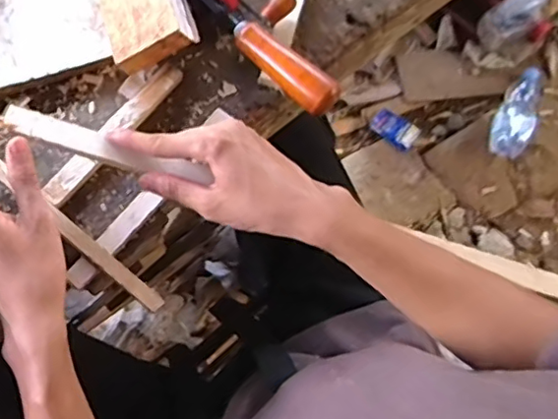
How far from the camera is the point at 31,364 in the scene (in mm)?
380

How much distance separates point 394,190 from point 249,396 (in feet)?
2.697

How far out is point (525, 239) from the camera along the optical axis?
1437mm

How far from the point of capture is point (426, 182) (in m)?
1.375

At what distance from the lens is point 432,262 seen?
18.11 inches

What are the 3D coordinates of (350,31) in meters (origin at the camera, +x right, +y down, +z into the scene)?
(0.069, -0.180, 0.601)

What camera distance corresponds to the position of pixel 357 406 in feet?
1.289

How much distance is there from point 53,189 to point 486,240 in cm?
112.4

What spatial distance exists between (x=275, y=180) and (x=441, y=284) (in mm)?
144

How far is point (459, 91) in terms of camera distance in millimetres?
1489

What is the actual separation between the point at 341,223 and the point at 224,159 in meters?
0.096

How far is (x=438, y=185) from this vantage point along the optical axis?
4.569ft

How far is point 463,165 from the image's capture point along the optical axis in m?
1.428

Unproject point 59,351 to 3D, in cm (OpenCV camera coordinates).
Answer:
(-15.4, 10.0, 38.9)

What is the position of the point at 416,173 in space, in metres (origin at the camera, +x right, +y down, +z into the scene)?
(0.297, -0.083, 1.373)

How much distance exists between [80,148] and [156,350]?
85.8cm

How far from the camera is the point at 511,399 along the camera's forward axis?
323 mm

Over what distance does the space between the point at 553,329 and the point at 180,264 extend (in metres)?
0.721
